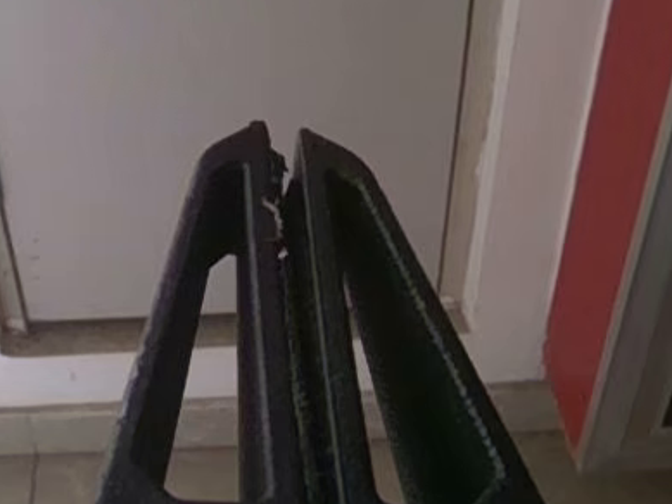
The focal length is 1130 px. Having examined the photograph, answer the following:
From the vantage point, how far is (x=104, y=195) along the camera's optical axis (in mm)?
1272

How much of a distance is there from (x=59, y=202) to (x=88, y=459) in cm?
39.8

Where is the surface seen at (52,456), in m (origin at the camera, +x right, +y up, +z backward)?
(-0.383, -0.274, -1.489)

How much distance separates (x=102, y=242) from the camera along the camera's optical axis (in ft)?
4.339

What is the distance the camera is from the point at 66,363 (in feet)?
4.637

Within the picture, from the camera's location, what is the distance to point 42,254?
52.25 inches

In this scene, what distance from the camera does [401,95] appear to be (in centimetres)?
122.1

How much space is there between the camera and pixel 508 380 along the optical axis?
1492mm

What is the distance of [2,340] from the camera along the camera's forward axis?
1380 mm

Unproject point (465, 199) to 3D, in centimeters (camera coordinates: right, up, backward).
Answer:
(14.1, 6.2, -131.9)

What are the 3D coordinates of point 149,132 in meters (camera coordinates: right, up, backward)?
(-0.207, 0.132, -1.217)

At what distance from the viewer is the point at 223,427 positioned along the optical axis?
4.980ft

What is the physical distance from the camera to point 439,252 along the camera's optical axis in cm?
138.4
